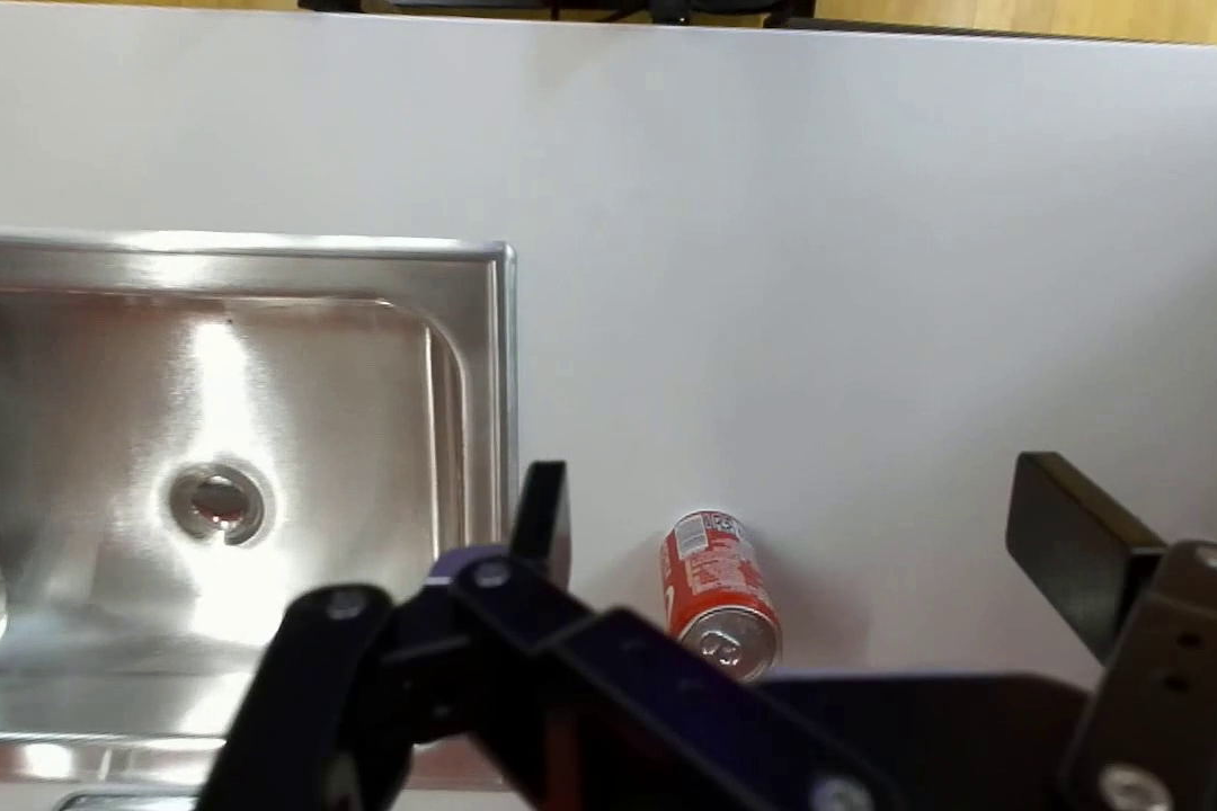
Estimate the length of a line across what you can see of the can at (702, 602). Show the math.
True size ≈ 5.5 cm
Edge pixels: (664, 617), (763, 581)
Apparent size = √((763 − 664)² + (617 − 581)²) = 105 px
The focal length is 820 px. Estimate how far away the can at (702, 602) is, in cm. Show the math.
Depth = focal length × true size / apparent size = 820 × 5.5 / 105 = 43.0 cm
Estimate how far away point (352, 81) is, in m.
0.424
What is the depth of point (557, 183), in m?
0.440
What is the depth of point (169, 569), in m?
0.618
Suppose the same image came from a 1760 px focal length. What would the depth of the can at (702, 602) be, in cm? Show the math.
Depth = focal length × true size / apparent size = 1760 × 5.5 / 105 = 92.2 cm
